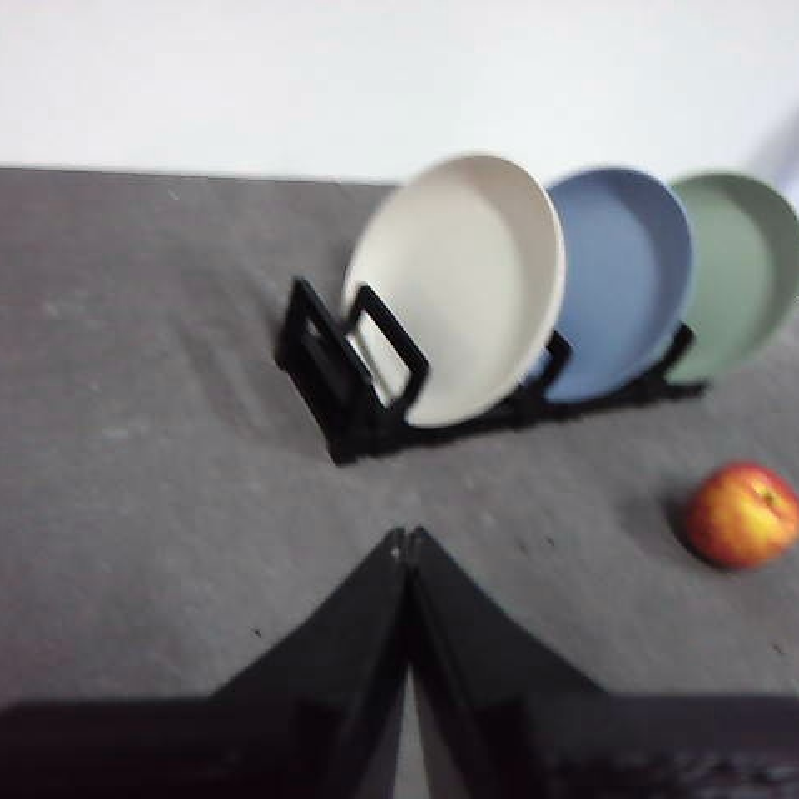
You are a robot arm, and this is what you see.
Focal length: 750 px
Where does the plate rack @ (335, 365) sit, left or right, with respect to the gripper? left
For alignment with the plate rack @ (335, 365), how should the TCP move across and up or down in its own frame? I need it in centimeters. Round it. left: 5 cm and down: 9 cm
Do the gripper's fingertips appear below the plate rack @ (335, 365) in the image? yes
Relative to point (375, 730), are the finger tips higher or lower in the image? higher
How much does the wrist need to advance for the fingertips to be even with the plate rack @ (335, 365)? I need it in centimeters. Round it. about 41 cm
